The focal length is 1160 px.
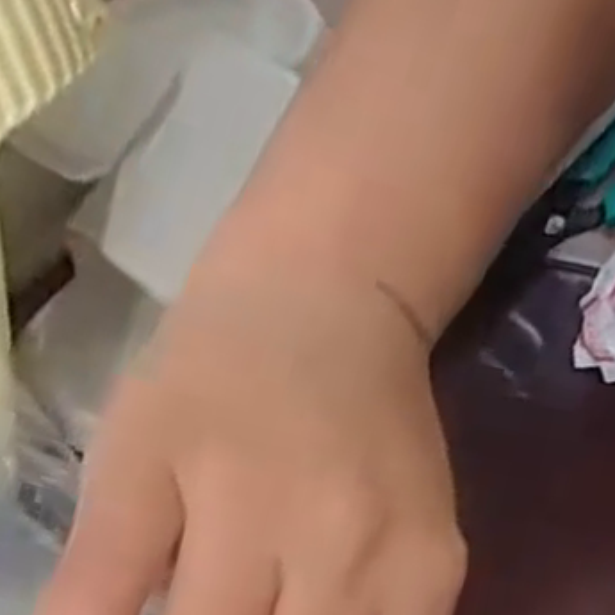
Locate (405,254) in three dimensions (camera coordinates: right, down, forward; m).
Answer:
(0.022, -0.012, 0.259)

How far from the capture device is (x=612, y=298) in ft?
1.285

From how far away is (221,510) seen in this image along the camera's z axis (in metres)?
0.201

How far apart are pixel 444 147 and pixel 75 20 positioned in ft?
0.394

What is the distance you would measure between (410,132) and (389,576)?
0.368 feet

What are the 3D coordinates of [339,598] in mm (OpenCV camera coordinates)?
(5, 52, 206)

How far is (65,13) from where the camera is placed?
0.338 meters

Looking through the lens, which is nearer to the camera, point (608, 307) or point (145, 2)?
point (608, 307)

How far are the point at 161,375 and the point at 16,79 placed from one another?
0.442 ft

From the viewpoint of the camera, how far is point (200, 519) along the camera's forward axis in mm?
201

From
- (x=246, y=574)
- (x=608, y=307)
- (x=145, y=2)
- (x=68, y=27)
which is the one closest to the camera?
(x=246, y=574)

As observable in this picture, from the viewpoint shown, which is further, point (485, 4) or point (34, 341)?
point (34, 341)

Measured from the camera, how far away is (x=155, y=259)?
0.396 meters

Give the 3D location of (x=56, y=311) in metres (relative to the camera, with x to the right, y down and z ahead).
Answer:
(-0.086, 0.003, 0.425)

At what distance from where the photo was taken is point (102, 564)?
7.61 inches

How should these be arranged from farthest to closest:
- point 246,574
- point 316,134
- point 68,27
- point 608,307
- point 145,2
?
1. point 145,2
2. point 608,307
3. point 68,27
4. point 316,134
5. point 246,574

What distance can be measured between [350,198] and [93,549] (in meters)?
0.106

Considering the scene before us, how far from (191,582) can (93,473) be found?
2.5 centimetres

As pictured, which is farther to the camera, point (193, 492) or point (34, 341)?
point (34, 341)

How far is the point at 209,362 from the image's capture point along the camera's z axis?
0.225 meters

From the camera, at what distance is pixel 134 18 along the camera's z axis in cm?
50.9

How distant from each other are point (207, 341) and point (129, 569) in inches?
2.07

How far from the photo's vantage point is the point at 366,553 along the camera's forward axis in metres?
0.210
